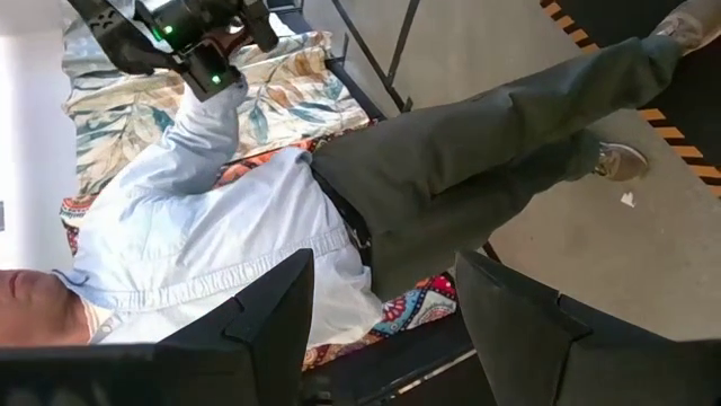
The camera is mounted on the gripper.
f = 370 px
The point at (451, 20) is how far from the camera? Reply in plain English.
I'd estimate 157.5 cm.

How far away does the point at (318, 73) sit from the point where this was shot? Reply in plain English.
Looks like 255.2 cm.

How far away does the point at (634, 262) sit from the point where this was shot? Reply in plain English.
Roughly 112.1 cm from the viewpoint.

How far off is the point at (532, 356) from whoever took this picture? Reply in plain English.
That's 7.0 cm.

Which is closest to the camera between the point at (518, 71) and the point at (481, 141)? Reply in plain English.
Pretty sure it's the point at (481, 141).

